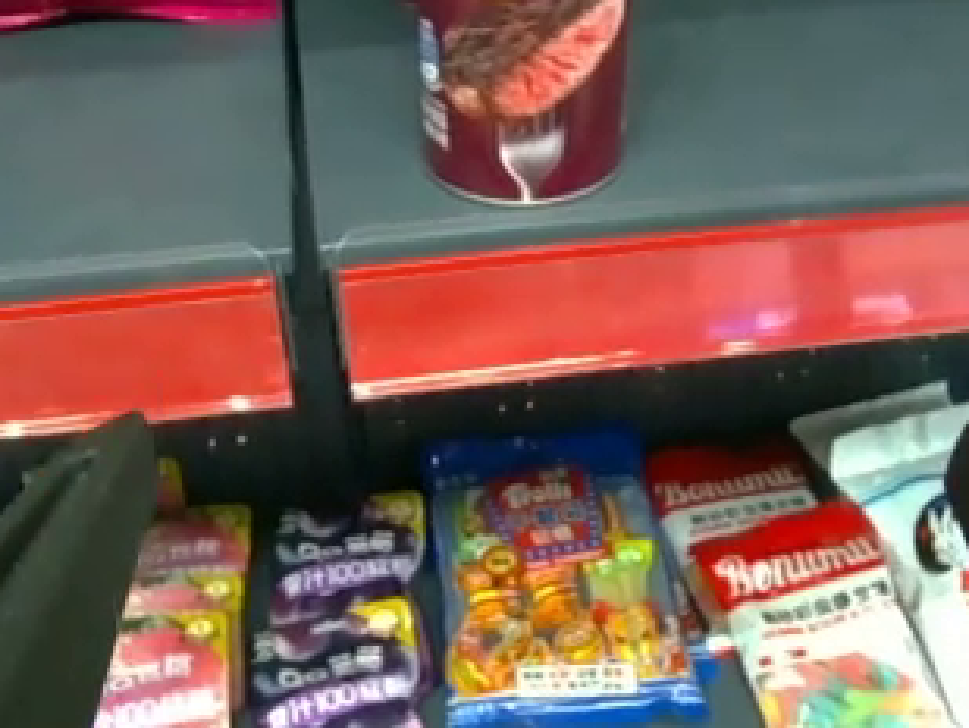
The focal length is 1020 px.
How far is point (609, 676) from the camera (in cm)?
64.0
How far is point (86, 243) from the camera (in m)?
0.304
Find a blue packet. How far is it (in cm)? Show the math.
Pixel: (569, 660)
Edges: (443, 593), (670, 571)
Size in pixels = √((670 - 443)² + (593 - 571)²) = 228 px
Real size ≈ 15.7 cm
Depth = focal length × real size / size in pixels = 1020 × 15.7 / 228 = 70.2 cm
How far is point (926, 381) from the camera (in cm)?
83.2
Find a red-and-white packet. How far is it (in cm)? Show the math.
Pixel: (801, 578)
Edges: (746, 674), (901, 614)
Size in pixels = √((901 - 746)² + (674 - 614)²) = 166 px
Real size ≈ 11.0 cm
Depth = focal length × real size / size in pixels = 1020 × 11.0 / 166 = 67.6 cm
